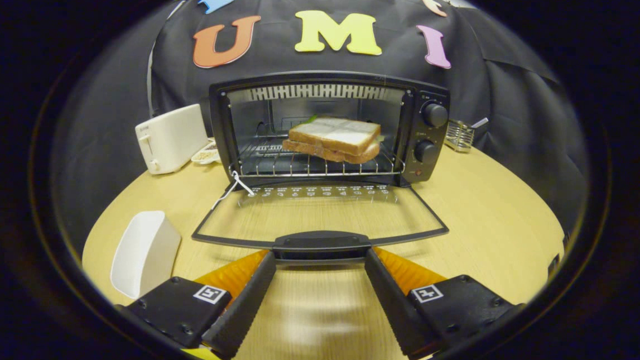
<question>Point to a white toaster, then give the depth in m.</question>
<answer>(171, 139), 0.297 m</answer>
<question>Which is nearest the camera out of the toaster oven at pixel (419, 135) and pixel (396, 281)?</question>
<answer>pixel (396, 281)</answer>
